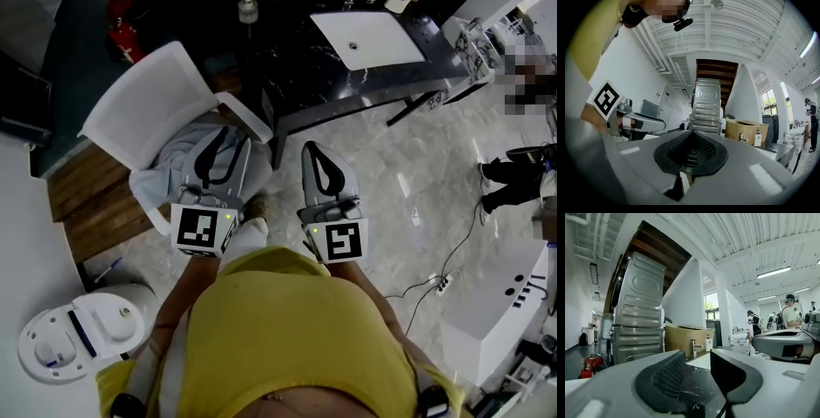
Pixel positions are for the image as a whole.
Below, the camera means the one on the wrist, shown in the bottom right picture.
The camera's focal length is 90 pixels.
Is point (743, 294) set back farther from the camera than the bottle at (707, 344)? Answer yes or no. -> yes
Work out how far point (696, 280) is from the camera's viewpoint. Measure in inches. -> approx. 68.1 in
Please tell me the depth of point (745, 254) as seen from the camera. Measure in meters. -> approx. 1.545 m
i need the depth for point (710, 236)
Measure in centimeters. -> approx. 131.9 cm
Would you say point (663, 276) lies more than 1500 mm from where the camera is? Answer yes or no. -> no
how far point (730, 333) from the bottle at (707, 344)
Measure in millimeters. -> approx. 1249 mm
